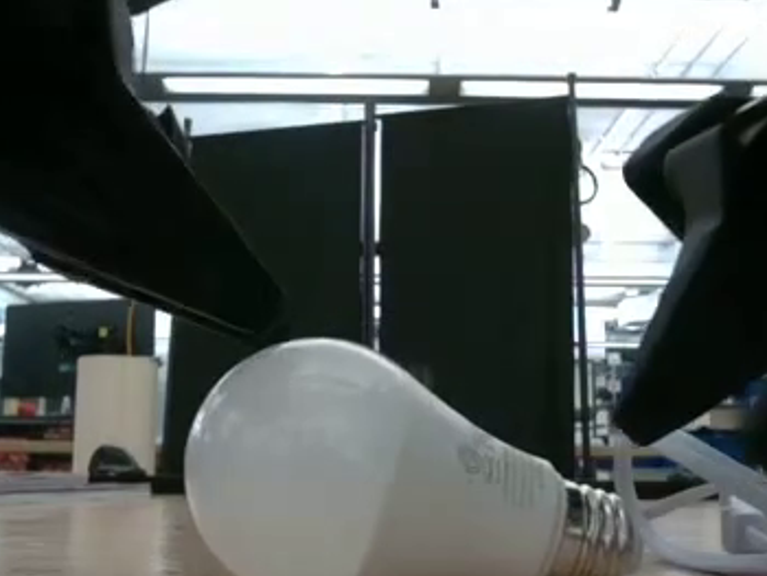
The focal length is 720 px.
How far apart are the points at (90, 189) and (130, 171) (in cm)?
0.9
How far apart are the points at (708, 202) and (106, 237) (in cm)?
14.1
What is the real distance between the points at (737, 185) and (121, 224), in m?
0.14
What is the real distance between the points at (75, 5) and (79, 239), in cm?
4.4
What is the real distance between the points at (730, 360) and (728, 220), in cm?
3.3
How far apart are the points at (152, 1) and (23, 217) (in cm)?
11.8
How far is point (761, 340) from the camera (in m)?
0.17
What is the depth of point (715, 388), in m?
0.17
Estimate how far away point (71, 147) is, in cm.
14.9
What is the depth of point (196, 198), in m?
0.15
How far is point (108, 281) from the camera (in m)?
0.20
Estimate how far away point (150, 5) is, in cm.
22.4
